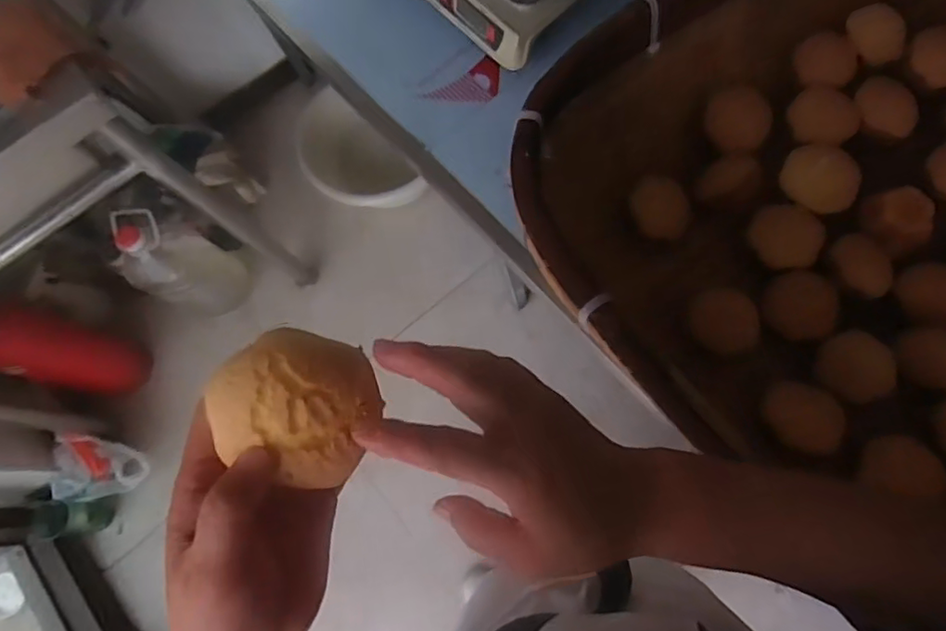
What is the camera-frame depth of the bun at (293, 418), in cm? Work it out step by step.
Opposite edges: (203, 405), (384, 405)
Actual size across the view: about 8.5 cm
Size in pixels = 384 - 203 = 181 px
Focal length: about 600 px
Depth = focal length * actual size / size in pixels = 600 * 8.5 / 181 = 28.2 cm
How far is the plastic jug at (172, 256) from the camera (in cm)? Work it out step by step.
Opposite edges: (110, 224), (248, 292)
Actual size across the view: about 34.8 cm
Size in pixels = sqrt((248 - 110)^2 + (292 - 224)^2) = 154 px
Depth = focal length * actual size / size in pixels = 600 * 34.8 / 154 = 135.6 cm
